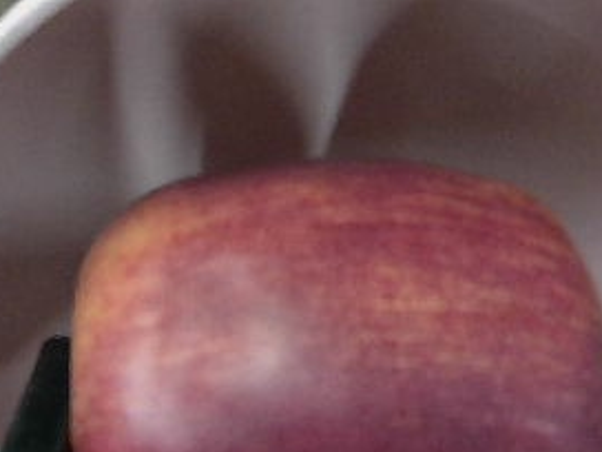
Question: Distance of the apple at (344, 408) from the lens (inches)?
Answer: 4.7 inches

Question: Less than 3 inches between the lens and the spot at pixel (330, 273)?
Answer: no

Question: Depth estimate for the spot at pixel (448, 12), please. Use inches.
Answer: 7.2 inches

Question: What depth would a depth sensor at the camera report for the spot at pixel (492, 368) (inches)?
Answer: 4.9 inches

